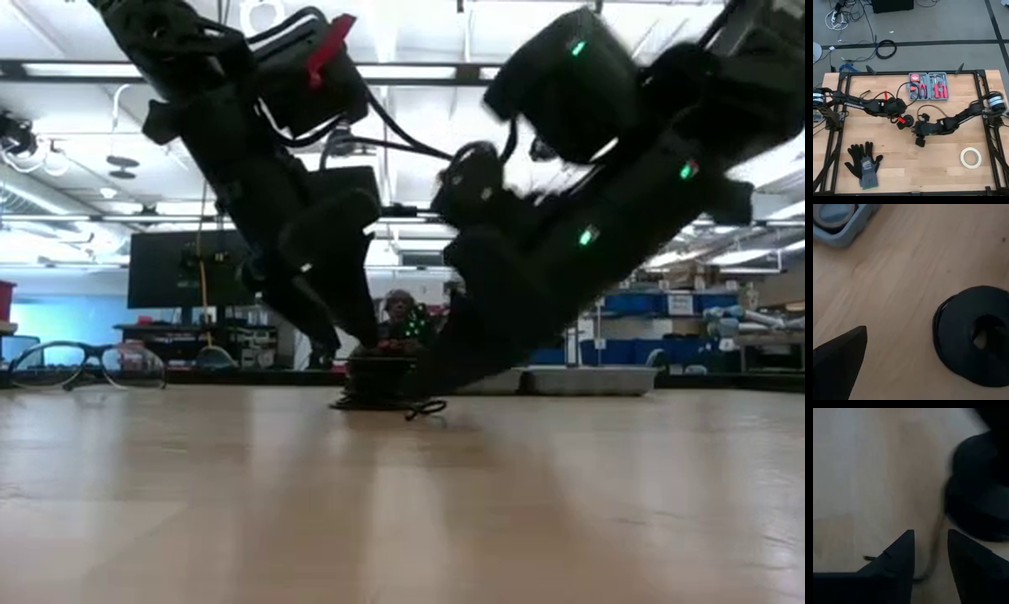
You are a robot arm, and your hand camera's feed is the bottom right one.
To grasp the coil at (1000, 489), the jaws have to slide right.
